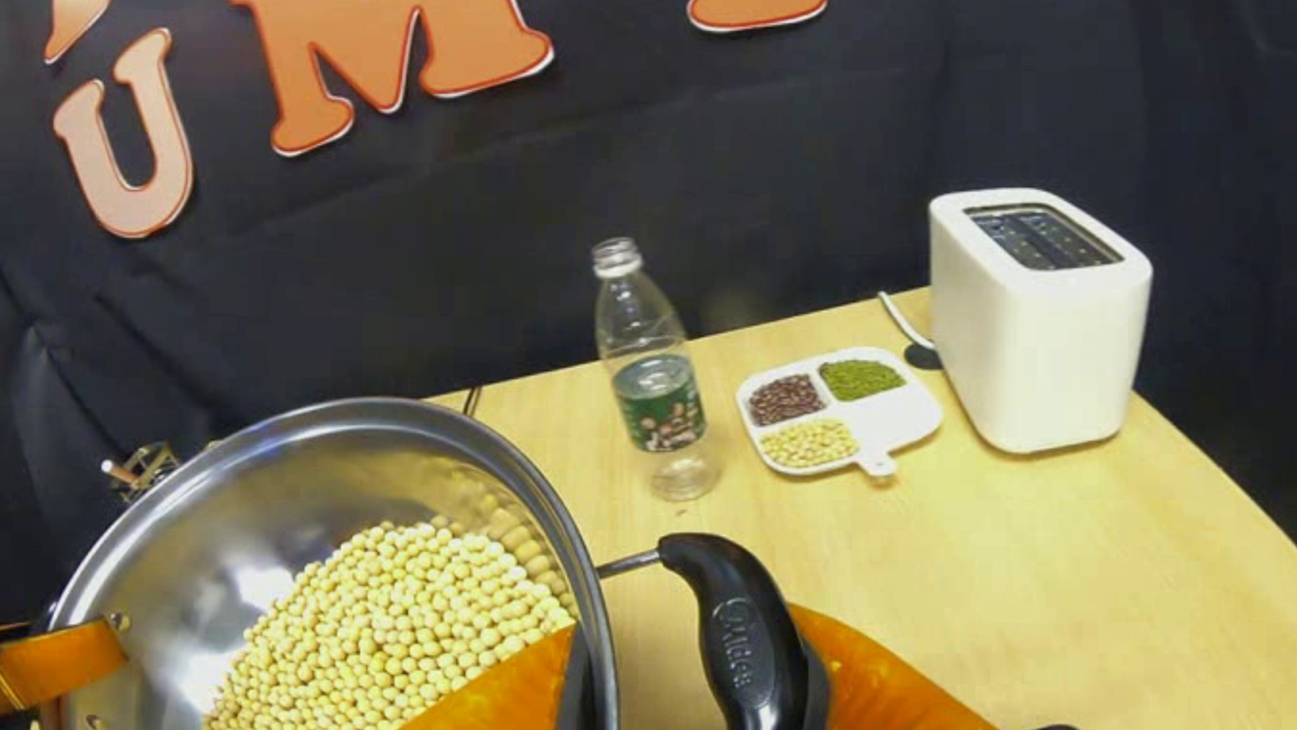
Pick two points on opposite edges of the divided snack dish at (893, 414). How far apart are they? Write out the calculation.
True size ~ 17.4 cm
Edge pixels: (738, 411), (941, 411)
Apparent size = 941 - 738 = 203 px
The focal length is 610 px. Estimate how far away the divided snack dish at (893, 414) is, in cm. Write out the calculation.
Distance = focal length * true size / apparent size = 610 * 17.4 / 203 = 52.3 cm
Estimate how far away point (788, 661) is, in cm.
10.4
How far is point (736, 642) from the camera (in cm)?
11.0
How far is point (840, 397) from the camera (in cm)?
51.4
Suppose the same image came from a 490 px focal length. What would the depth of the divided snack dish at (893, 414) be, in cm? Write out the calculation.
Distance = focal length * true size / apparent size = 490 * 17.4 / 203 = 42.0 cm
